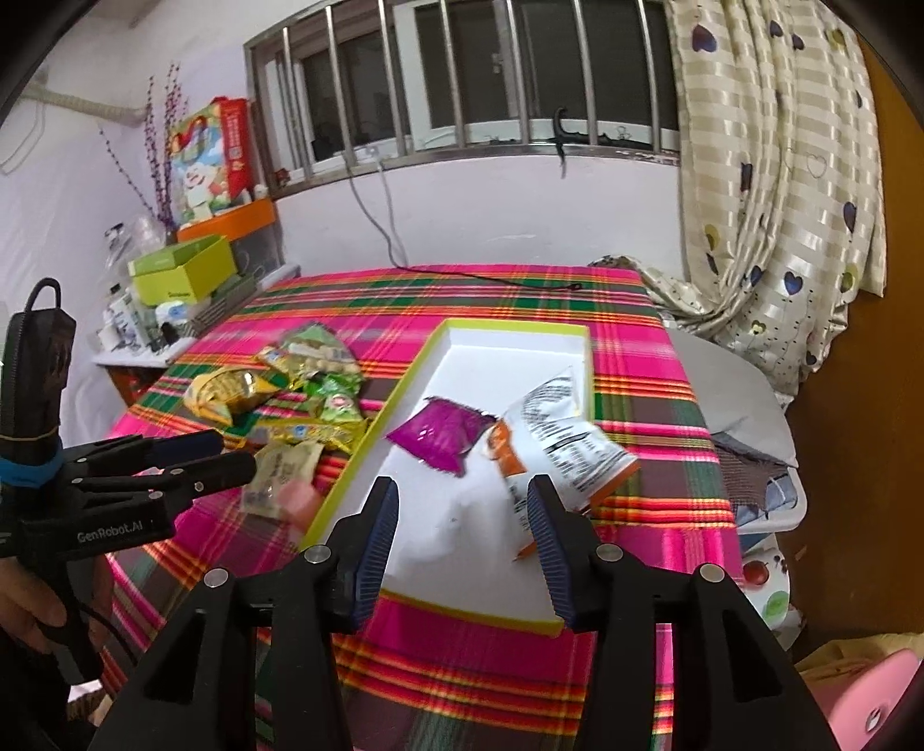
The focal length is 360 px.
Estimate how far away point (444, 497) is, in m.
0.235
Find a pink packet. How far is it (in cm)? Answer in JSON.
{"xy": [301, 500], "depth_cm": 19.9}
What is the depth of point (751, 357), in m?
0.625
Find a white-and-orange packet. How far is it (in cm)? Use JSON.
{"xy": [561, 445], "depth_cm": 18.8}
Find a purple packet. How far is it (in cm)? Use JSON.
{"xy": [445, 431], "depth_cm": 24.8}
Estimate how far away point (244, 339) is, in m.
0.501
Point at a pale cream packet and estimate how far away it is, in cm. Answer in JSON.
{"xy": [278, 474], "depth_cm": 24.3}
